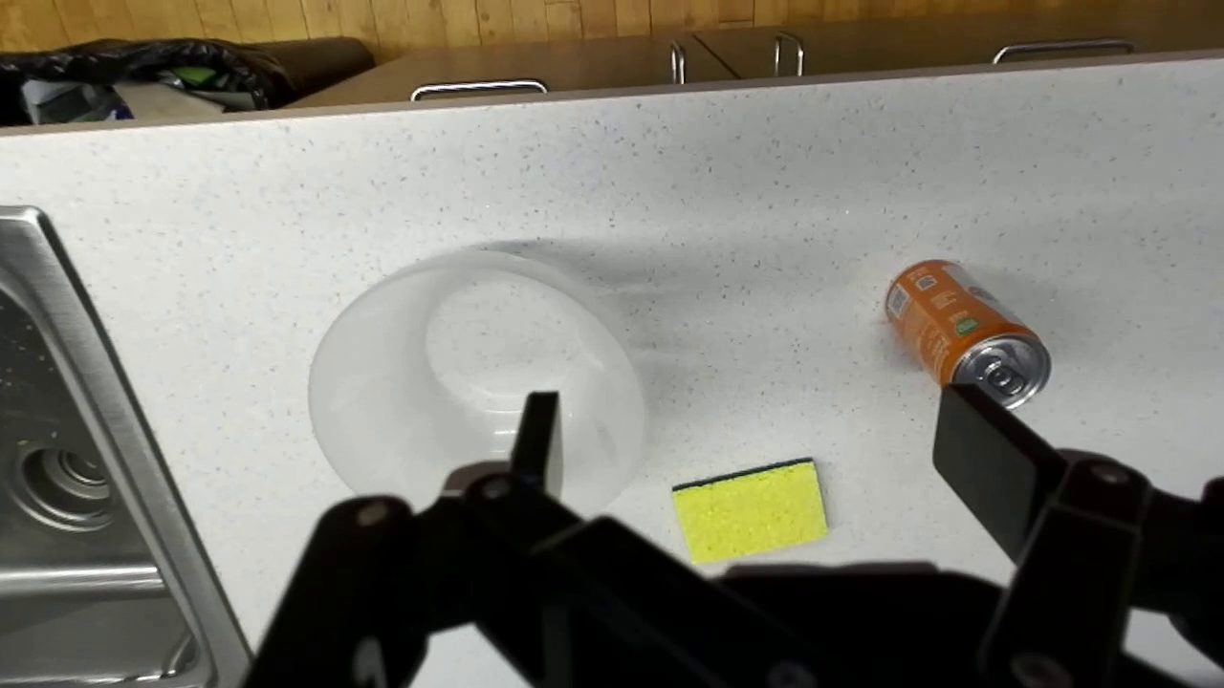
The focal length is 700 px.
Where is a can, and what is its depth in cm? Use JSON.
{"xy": [967, 337], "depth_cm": 38.1}
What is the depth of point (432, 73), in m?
0.913
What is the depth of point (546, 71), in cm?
87.9
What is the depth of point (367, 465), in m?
0.445
